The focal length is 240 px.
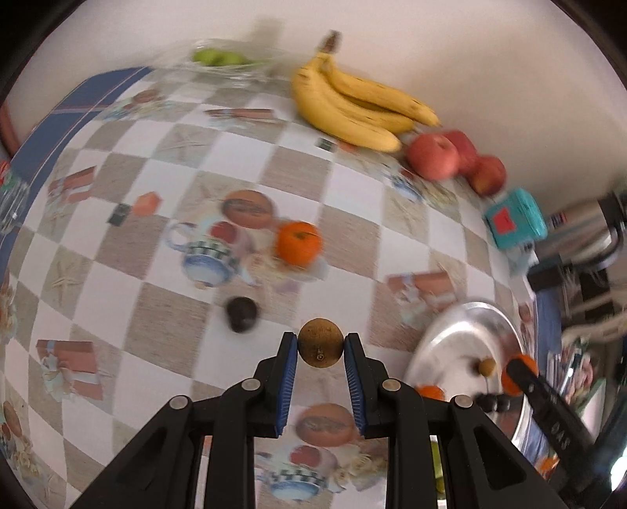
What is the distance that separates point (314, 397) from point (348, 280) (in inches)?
4.16

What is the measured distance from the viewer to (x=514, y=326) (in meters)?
0.227

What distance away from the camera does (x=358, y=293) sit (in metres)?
0.214

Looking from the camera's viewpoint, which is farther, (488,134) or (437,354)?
(488,134)

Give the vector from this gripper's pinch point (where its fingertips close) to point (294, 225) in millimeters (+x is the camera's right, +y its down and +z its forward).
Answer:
(-18, -74, 56)

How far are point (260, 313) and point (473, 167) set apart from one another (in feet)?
1.263

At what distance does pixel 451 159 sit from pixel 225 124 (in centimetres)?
29.3

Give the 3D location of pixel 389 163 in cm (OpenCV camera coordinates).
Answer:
(9.5, -14.9, 28.6)

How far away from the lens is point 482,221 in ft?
1.049

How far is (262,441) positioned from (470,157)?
44.7 centimetres

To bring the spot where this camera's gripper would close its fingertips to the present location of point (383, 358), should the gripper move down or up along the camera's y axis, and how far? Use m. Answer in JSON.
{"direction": "down", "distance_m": 0.040}

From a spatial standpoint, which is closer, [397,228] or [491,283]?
[397,228]

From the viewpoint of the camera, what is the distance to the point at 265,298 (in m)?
0.190

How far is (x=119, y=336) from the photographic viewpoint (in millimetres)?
142

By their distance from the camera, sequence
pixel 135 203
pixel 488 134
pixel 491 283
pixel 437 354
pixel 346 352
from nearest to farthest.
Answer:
pixel 346 352, pixel 135 203, pixel 437 354, pixel 491 283, pixel 488 134

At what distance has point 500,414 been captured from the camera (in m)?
0.213

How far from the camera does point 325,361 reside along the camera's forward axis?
0.119 m

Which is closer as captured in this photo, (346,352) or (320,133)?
(346,352)

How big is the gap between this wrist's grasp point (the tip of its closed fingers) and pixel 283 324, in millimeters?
63

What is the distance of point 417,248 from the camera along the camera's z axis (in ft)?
0.825

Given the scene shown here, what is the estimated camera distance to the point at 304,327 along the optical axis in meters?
0.123

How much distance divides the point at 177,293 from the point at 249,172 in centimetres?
13.7

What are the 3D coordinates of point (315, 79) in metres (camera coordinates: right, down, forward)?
(-0.003, -0.252, 0.234)

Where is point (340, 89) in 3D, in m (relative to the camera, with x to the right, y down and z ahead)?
(0.031, -0.253, 0.253)

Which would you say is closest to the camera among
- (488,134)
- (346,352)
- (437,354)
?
(346,352)

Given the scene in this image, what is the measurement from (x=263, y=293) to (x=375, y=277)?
105 mm

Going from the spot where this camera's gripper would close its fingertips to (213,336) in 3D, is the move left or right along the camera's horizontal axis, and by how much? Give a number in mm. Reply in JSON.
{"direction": "left", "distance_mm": 80}
